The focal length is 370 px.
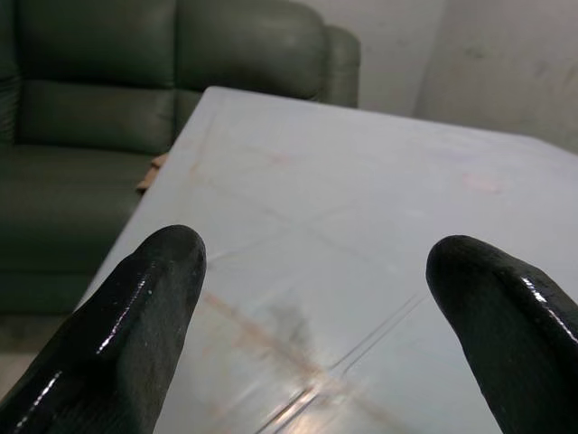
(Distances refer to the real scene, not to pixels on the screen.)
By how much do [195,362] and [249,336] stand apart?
0.03 m

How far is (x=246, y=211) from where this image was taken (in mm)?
329

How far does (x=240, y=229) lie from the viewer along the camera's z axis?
0.983 ft

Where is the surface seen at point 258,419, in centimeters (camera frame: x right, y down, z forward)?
(-1.5, 8.9, 16.0)

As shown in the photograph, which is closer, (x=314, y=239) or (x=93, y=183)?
(x=314, y=239)

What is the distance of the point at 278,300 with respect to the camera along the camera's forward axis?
0.23 m

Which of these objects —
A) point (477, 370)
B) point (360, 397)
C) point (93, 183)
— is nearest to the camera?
point (477, 370)

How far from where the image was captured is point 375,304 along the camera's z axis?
24.3 cm

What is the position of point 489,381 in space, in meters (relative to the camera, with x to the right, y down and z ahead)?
(0.041, 0.034, 0.076)

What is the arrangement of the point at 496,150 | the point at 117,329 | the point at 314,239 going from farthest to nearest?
1. the point at 496,150
2. the point at 314,239
3. the point at 117,329

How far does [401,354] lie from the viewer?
0.678 feet

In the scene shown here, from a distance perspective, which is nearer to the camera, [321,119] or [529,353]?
[529,353]

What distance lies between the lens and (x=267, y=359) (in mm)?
190

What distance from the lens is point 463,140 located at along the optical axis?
0.74 meters

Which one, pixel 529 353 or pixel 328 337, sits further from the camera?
pixel 328 337

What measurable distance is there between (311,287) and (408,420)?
9.8cm

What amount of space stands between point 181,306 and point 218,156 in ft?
1.22

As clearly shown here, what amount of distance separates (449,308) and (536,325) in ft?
0.10

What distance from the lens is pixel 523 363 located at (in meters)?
0.07

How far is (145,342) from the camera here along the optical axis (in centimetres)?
6.6

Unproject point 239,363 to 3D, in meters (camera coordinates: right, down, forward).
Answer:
(-0.027, 0.074, 0.184)

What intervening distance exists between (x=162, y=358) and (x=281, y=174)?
0.35 m

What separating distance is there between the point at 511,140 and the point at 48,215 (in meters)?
1.06
